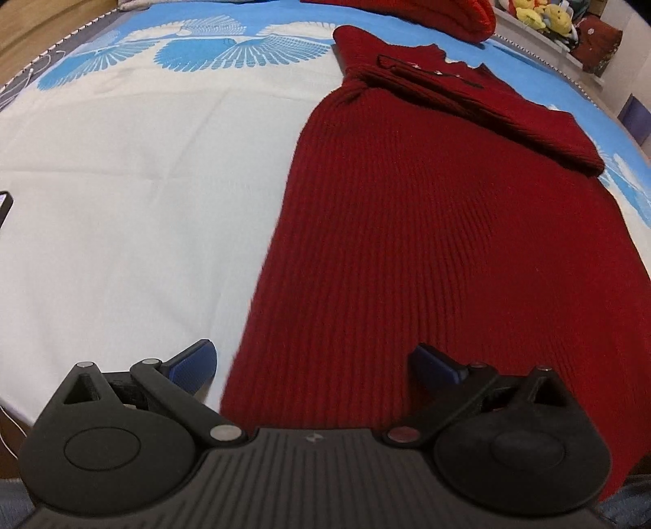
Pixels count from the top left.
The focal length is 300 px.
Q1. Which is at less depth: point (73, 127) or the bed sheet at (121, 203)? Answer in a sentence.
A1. When point (73, 127) and the bed sheet at (121, 203) are compared by distance to the camera, the closer is the bed sheet at (121, 203).

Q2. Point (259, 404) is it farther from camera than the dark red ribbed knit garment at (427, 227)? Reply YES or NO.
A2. NO

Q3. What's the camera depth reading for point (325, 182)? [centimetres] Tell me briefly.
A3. The z-distance from the camera to point (325, 182) is 20.4 cm.

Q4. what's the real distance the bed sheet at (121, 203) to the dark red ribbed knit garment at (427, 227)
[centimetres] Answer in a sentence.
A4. In the real scene, the bed sheet at (121, 203) and the dark red ribbed knit garment at (427, 227) are separated by 22.9 cm, point to point.

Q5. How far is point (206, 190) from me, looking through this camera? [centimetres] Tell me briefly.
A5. Point (206, 190) has a depth from the camera of 21.1 cm.

